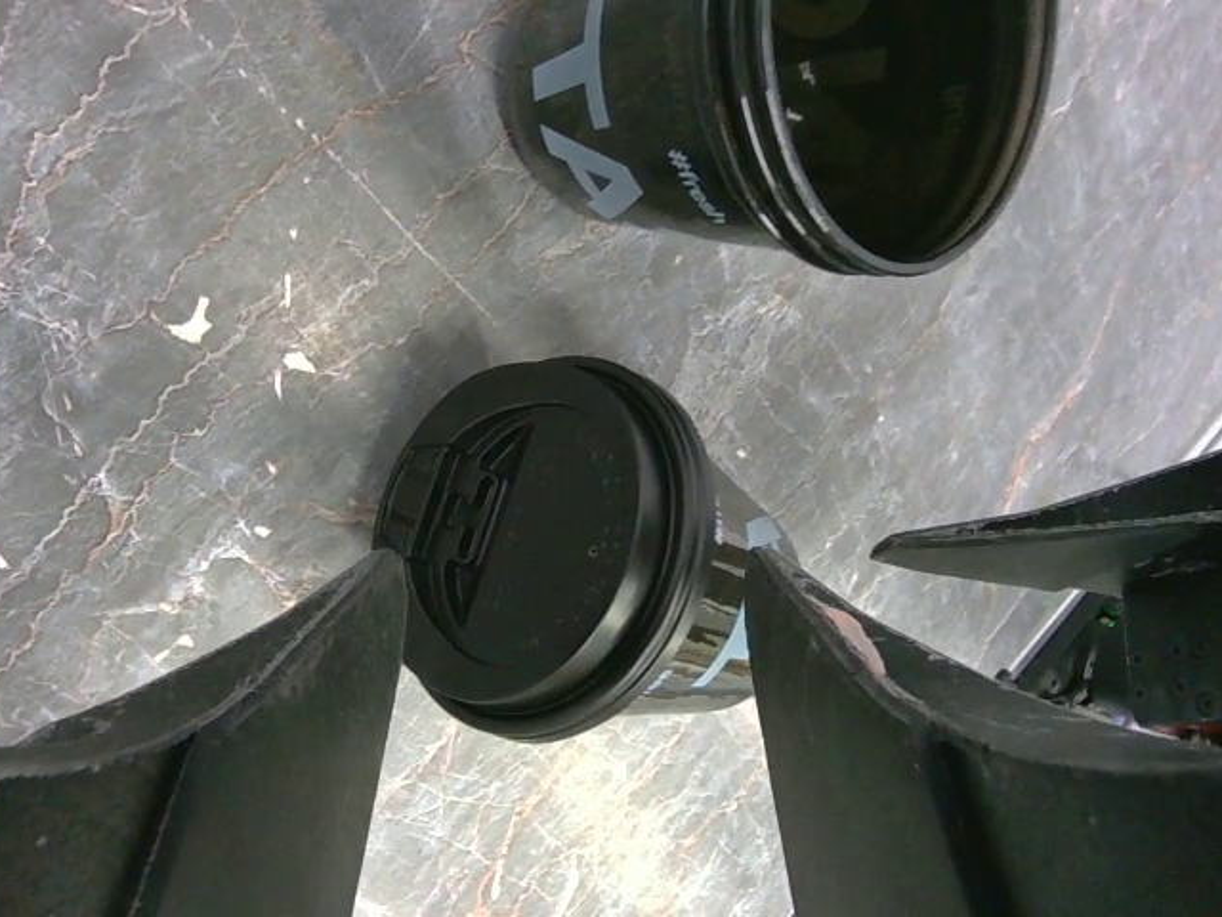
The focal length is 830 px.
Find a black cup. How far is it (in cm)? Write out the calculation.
Location: (808, 90)
Edge pixels: (512, 137), (1030, 137)
Size in the image = 1030 - 512 = 518 px
Real size: about 12.0 cm
Depth = focal length * real size / size in the image = 830 * 12.0 / 518 = 19.2 cm
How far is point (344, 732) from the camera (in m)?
0.110
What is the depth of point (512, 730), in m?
0.174
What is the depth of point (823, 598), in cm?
11.4
